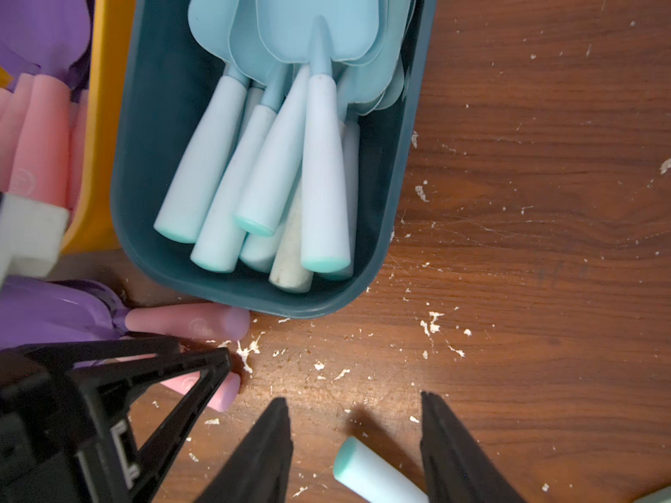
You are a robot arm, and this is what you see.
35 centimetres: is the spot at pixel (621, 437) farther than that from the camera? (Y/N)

N

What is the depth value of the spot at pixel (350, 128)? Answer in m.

0.195 metres

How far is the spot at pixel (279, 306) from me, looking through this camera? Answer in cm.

16.0 centimetres

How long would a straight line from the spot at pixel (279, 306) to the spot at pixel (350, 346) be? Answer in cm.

8.7 centimetres

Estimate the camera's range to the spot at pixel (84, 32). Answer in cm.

22.2 centimetres

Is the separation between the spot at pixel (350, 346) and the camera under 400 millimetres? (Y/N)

Y

